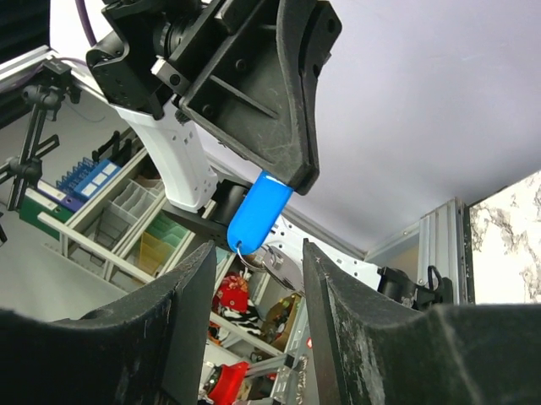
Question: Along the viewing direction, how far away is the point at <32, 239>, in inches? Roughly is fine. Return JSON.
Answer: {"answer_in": 91}

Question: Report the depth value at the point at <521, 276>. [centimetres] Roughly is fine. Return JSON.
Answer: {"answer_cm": 46}

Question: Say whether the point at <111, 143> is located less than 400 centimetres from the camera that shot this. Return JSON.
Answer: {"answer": true}

